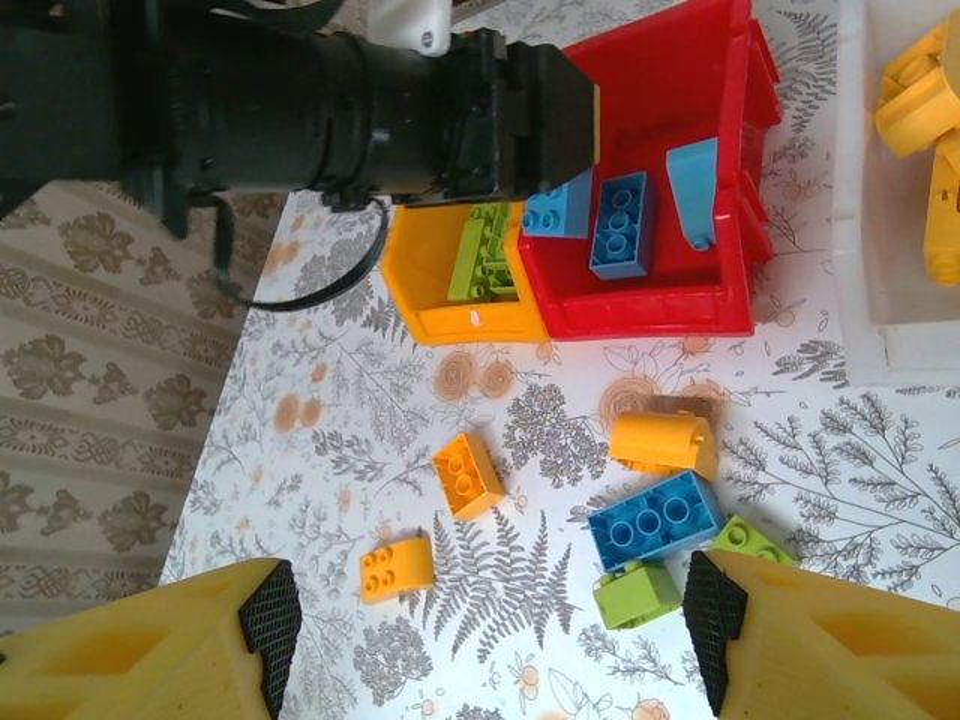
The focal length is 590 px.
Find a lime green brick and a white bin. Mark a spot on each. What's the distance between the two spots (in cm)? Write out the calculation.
Lime green brick: at (632, 599), depth: about 28.3 cm
White bin: at (881, 300), depth: about 26.3 cm
Difference in the image plane: about 17.9 cm
Depth difference = 28.3 - 26.3 = 2.0 cm
Distance = sqrt(difference in the image plane^2 + depth difference^2) = sqrt(17.9^2 + 2.0^2) = 18.0 cm
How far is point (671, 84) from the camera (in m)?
0.364
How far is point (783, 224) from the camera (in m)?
0.328
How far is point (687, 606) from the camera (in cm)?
9.4
